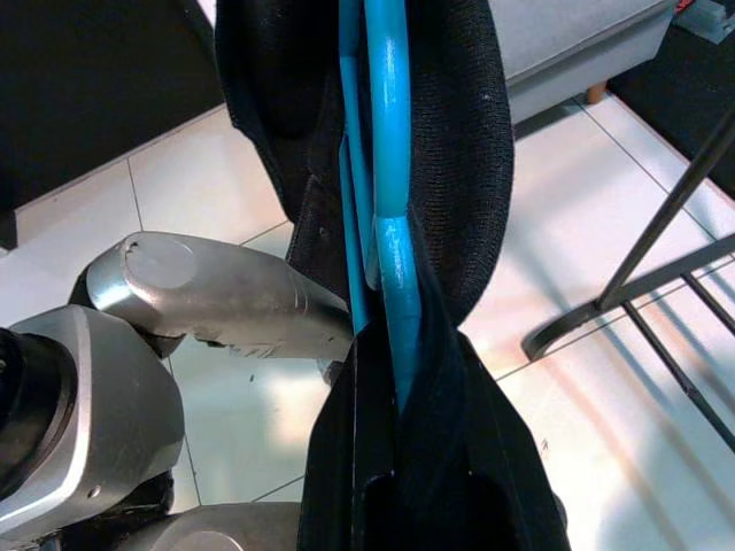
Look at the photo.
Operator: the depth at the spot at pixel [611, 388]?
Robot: 0.80 m, roughly.
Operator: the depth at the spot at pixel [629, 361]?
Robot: 0.81 m, roughly.
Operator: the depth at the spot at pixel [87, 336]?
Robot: 0.27 m, roughly.
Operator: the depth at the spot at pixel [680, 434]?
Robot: 0.74 m, roughly.
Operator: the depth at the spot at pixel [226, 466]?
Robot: 0.85 m, roughly.
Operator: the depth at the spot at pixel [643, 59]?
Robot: 0.90 m, roughly.
